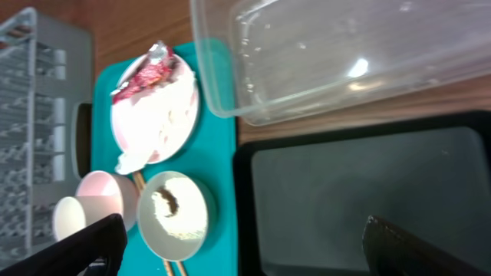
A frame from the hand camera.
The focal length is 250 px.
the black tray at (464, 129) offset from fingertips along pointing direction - 162 millimetres
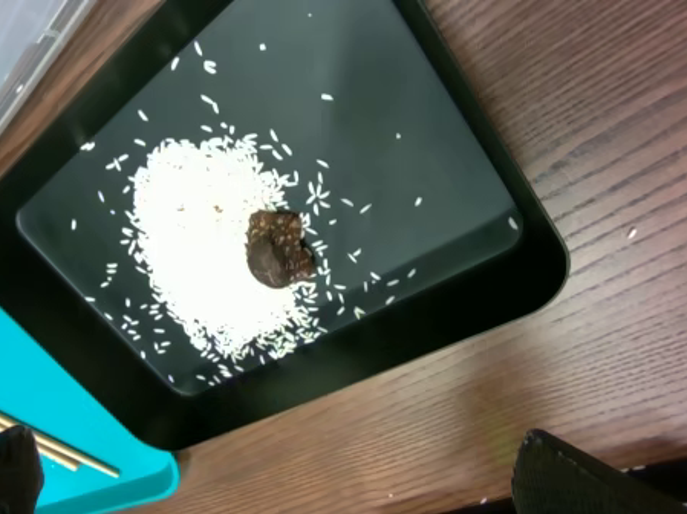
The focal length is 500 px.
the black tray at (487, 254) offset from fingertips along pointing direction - 155 millimetres
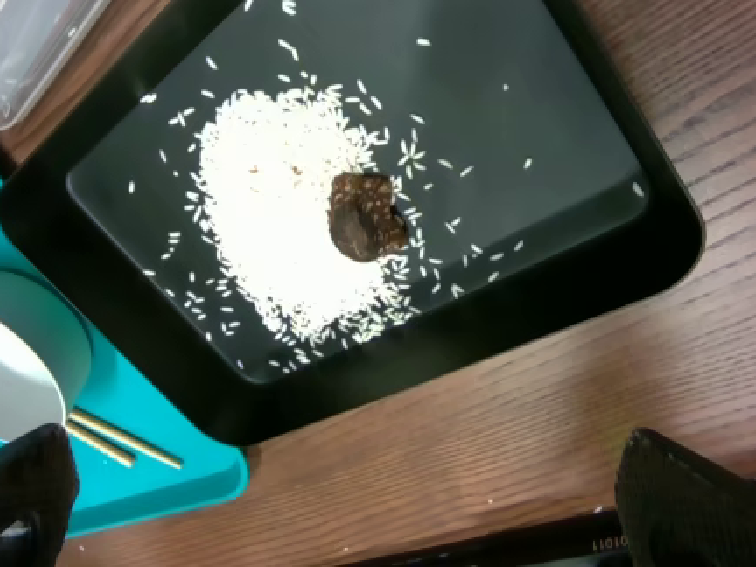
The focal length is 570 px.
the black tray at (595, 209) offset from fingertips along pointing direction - 154 millimetres
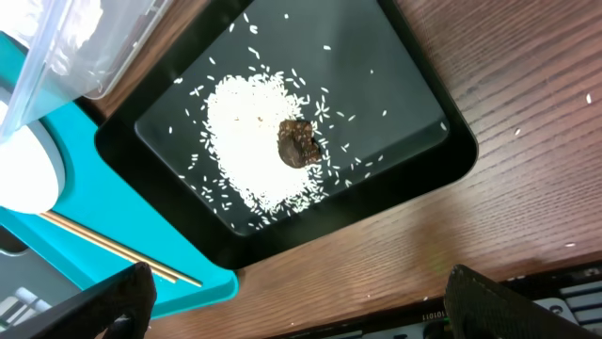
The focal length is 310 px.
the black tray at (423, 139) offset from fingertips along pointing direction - 156 millimetres
